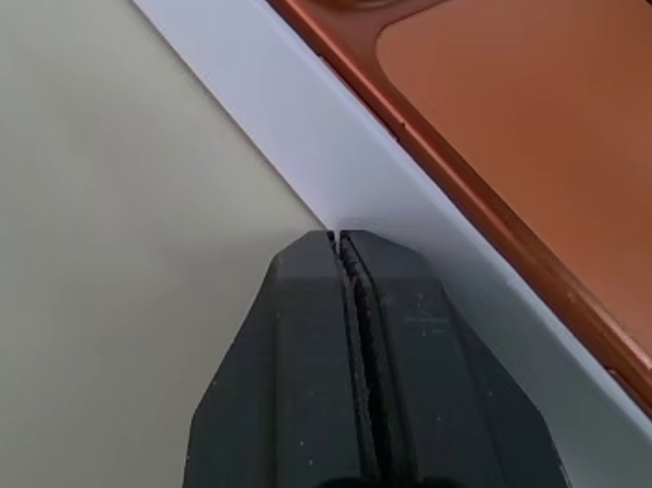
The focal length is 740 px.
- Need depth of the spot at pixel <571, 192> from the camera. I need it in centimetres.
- 10.0 cm, roughly.
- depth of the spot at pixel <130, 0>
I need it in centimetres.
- I'd estimate 11.9 cm.
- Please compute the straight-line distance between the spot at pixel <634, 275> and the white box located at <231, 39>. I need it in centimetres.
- Approximately 6.2 cm.
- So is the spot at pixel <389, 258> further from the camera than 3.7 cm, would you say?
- yes
